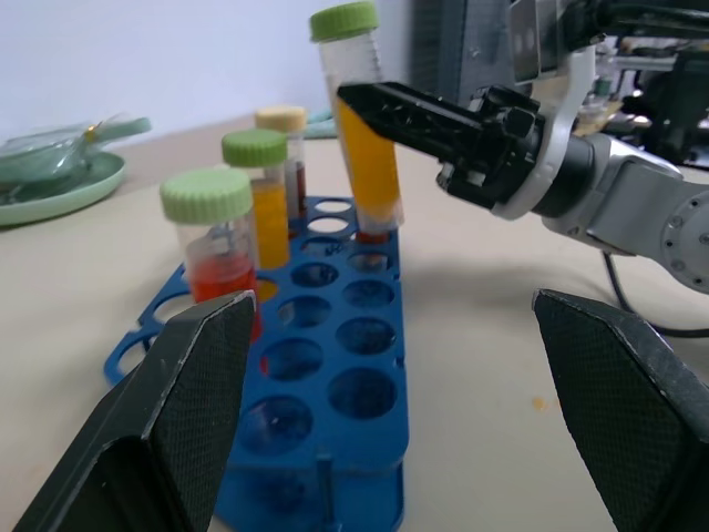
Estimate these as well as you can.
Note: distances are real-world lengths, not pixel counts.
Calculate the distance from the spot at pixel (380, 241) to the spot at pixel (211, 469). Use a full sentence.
From the spot at pixel (380, 241) to the spot at pixel (211, 469) it is 22.0 cm.

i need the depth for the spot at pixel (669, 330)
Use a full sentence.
In this image, the depth of the spot at pixel (669, 330) is roughly 27.0 cm.

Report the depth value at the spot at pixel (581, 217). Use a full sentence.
The spot at pixel (581, 217) is at a depth of 24.2 cm.

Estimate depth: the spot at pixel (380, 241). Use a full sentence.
From the lens, the spot at pixel (380, 241) is about 28.3 cm away.

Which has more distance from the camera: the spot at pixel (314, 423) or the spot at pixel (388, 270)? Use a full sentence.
Depth comparison of the spot at pixel (388, 270) and the spot at pixel (314, 423): the farther is the spot at pixel (388, 270).

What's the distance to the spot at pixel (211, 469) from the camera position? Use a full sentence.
In this image, the depth of the spot at pixel (211, 469) is roughly 7.3 cm.

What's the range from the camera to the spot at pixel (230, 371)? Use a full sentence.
The scene depth at the spot at pixel (230, 371) is 8.5 cm.

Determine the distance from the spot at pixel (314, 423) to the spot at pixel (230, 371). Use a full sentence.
Measured point to point, the spot at pixel (314, 423) and the spot at pixel (230, 371) are 8.1 cm apart.

